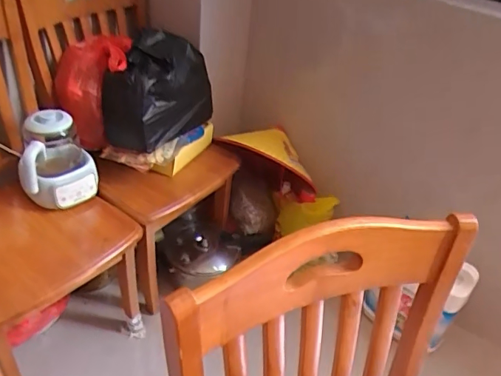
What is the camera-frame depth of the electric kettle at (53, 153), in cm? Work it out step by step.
Edges: (58, 109), (58, 209)
True size across the line of sight ≈ 25.7 cm
Apparent size = 209 - 109 = 100 px
Focal length ≈ 470 px
Distance from the camera = focal length × true size / apparent size = 470 × 25.7 / 100 = 120.8 cm
